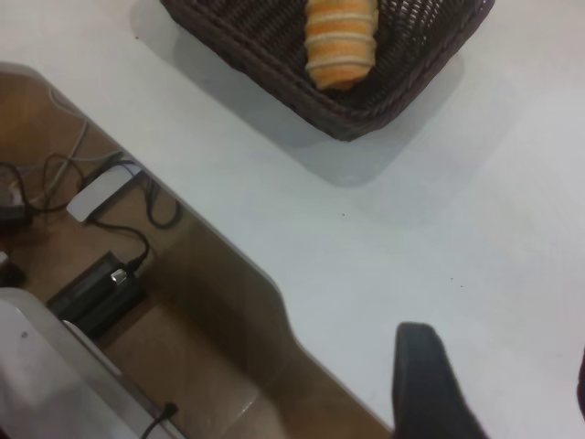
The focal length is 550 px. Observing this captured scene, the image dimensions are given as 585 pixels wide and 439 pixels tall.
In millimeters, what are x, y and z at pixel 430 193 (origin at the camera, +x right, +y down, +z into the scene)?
(127, -27, 496)

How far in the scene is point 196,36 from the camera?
1.777 feet

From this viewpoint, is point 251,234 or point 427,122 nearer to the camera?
point 251,234

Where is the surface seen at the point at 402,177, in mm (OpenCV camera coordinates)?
(103, -41, 500)

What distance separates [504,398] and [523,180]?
0.632 feet

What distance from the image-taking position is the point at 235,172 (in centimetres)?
49.7

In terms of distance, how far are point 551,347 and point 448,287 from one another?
9.1cm

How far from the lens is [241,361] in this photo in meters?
1.265

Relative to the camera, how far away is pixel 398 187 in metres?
0.497

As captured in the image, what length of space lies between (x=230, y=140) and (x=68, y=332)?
415 mm

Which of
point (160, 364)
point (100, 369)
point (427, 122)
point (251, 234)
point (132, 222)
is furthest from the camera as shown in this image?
point (132, 222)

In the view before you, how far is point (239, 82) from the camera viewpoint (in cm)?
53.4

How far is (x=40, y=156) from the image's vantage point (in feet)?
4.886

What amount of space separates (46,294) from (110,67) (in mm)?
955

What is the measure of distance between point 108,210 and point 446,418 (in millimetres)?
1422

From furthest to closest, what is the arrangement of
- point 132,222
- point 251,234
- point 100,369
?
point 132,222
point 100,369
point 251,234

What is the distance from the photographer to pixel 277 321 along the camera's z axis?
4.260ft

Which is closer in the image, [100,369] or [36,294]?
[100,369]

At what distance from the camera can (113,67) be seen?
0.538m

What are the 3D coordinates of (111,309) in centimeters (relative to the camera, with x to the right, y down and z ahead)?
(-40.4, 19.6, 127.9)

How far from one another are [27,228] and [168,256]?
1.209 feet

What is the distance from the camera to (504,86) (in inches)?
21.32
